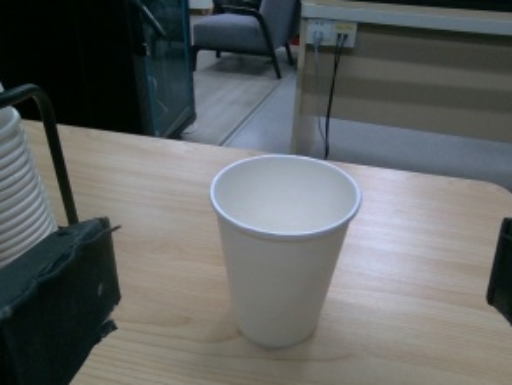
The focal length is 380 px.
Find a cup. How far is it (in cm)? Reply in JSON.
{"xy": [284, 253], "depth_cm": 16.5}
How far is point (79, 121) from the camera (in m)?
1.366
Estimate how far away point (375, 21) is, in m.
1.267
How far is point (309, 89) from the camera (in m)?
1.443
